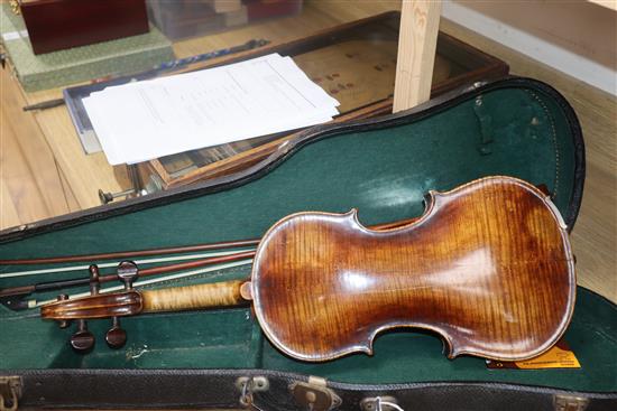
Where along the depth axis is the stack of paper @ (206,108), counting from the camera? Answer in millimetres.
I'd estimate 1174 mm.

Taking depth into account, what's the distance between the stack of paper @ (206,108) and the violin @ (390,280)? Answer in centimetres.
Estimated: 36.1 cm.

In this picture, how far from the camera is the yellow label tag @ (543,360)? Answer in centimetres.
The yellow label tag @ (543,360) sits about 101.4 cm away.

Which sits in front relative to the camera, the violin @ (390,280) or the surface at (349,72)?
It looks like the violin @ (390,280) is nearer.

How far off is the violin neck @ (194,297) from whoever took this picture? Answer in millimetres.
Roughly 1010 mm.

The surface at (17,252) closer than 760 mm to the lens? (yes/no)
no

